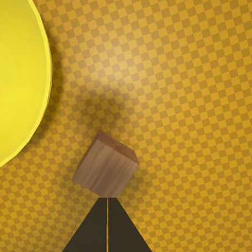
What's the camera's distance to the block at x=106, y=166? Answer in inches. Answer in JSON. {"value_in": 8.1}
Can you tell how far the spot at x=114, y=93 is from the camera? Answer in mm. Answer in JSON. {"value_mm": 242}
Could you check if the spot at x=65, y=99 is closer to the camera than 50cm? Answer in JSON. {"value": true}
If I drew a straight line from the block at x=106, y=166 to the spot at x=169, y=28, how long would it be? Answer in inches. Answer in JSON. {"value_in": 6.2}
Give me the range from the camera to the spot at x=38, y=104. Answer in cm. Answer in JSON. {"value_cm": 20.4}
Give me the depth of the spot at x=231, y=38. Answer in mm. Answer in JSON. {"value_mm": 241}
